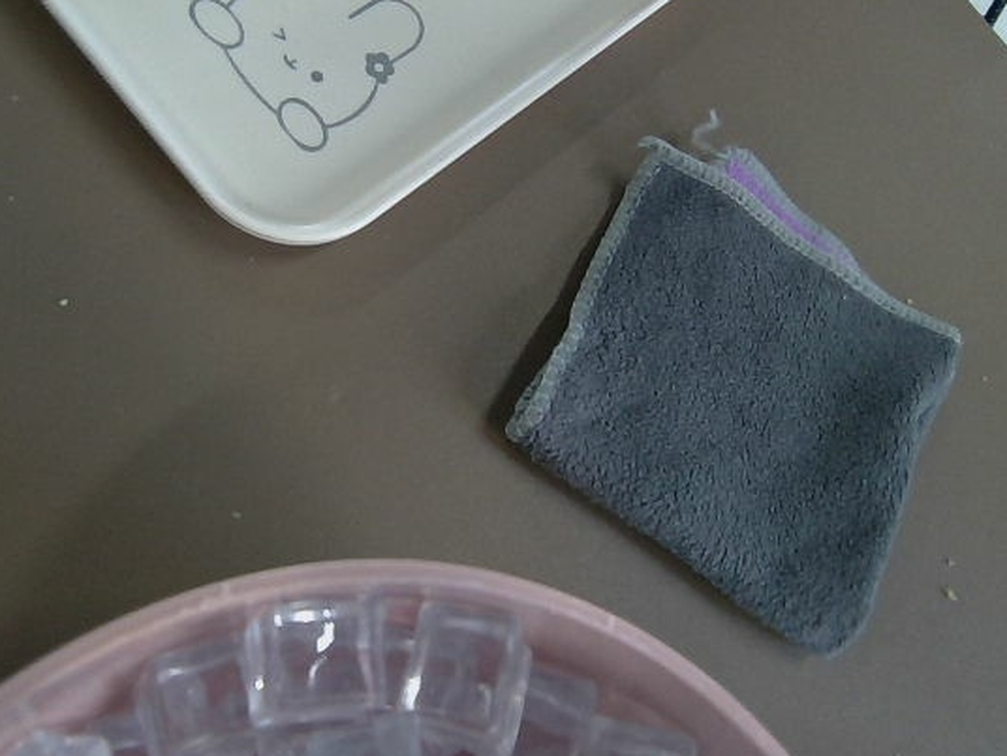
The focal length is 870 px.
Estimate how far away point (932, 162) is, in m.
0.328
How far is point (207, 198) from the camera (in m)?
0.244
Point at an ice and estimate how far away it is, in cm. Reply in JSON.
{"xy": [310, 668], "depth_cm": 17.1}
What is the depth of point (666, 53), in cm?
31.0
